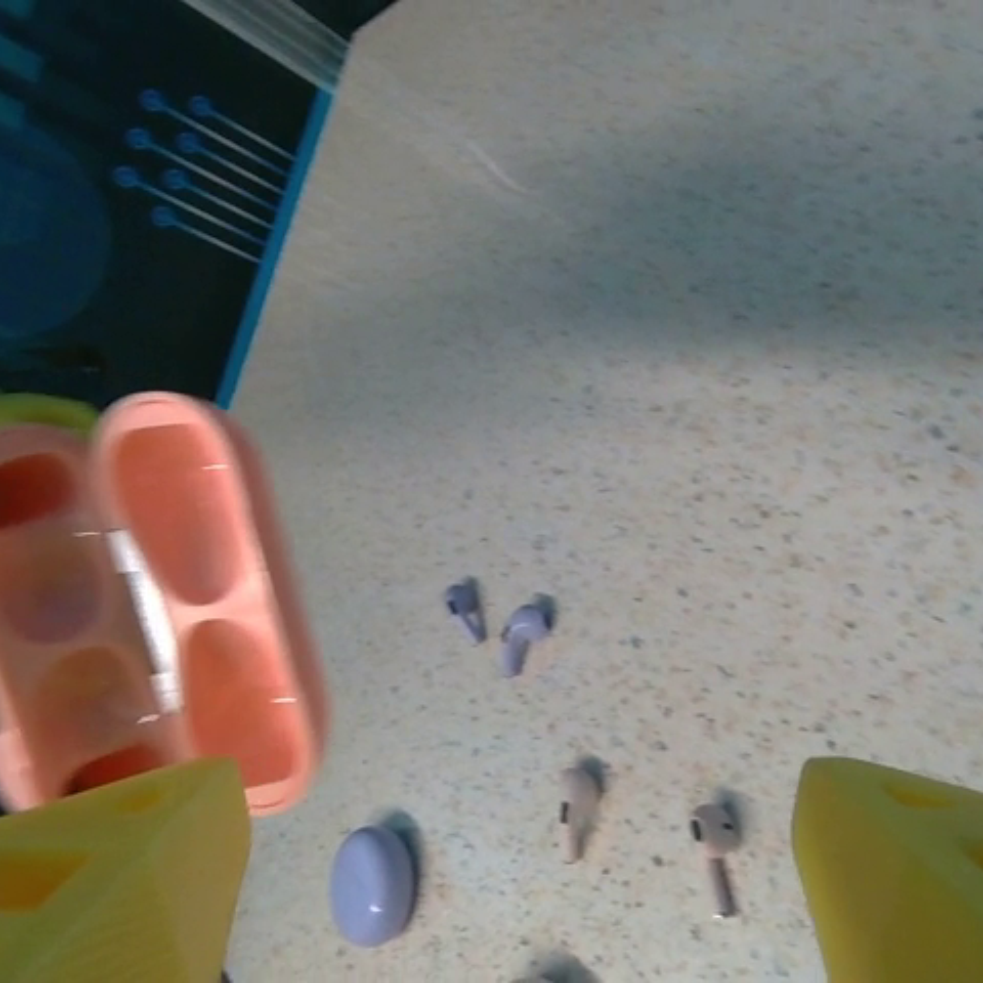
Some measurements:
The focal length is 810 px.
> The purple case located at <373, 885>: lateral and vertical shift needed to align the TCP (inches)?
2.3 in to the left / 9.0 in down
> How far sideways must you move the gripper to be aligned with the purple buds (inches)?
0.3 in to the right
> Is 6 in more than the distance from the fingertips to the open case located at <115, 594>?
yes
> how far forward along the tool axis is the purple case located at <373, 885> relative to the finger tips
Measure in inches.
6.6 in
